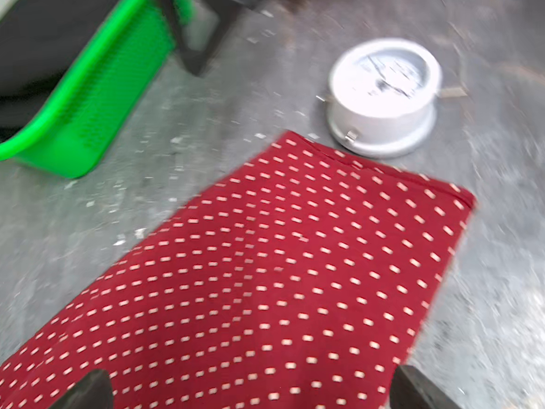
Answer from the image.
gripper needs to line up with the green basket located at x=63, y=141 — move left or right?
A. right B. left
B.
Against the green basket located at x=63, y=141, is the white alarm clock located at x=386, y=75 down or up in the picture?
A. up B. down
A.
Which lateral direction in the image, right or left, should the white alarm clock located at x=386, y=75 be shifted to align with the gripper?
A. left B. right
A.
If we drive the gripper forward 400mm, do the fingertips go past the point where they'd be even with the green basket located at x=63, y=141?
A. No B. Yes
B.
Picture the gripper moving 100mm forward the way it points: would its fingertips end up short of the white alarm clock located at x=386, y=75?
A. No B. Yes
B.
